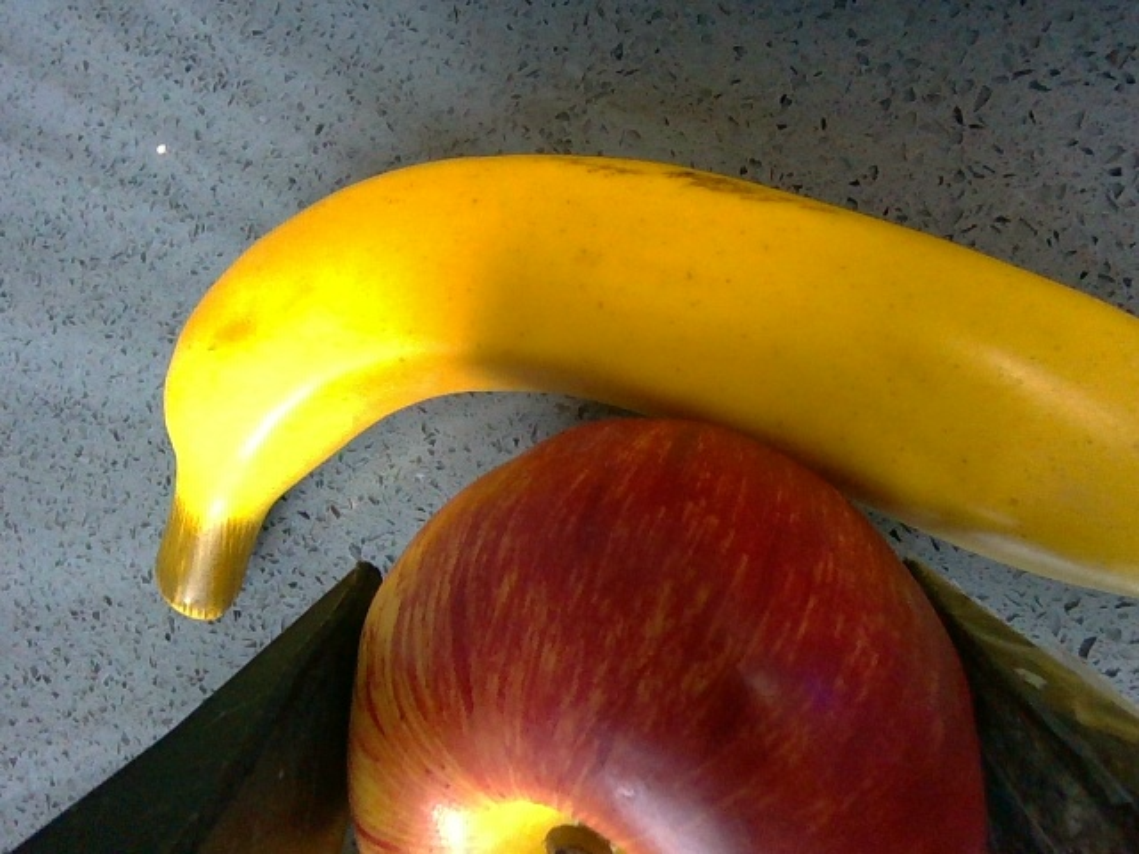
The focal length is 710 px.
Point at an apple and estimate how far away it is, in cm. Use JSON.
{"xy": [668, 660], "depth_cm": 6.2}
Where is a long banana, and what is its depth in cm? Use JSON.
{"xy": [712, 340], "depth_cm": 10.1}
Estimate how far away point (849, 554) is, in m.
0.072
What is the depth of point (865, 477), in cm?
9.9
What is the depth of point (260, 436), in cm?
13.5
